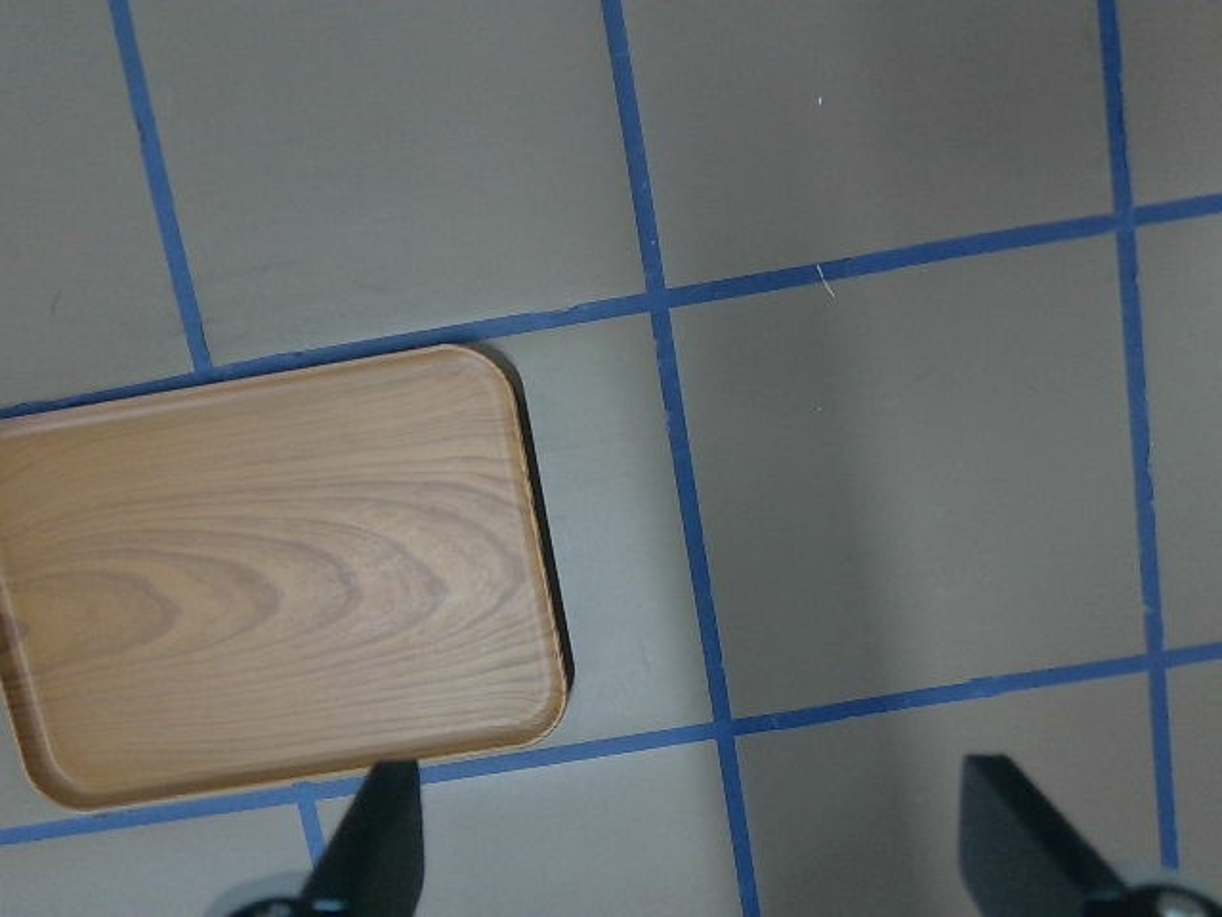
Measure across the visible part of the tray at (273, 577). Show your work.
Actual size: about 22.4 cm
Edge pixels: (236, 380), (300, 776)
Size in pixels = sqrt((300 - 236)^2 + (776 - 380)^2) = 401 px
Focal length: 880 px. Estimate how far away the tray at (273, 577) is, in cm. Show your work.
Depth = focal length * actual size / size in pixels = 880 * 22.4 / 401 = 49.2 cm
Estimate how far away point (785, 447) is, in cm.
47.0
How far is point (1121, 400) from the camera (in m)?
0.46
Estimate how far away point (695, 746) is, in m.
0.50
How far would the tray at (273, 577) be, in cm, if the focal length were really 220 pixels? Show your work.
Depth = focal length * actual size / size in pixels = 220 * 22.4 / 401 = 12.3 cm
